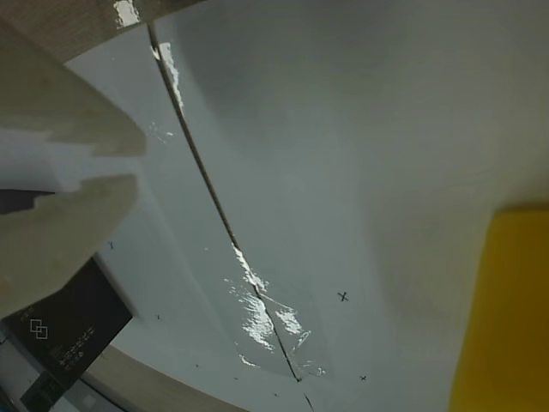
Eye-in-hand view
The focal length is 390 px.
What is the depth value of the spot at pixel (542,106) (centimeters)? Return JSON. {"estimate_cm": 10.1}
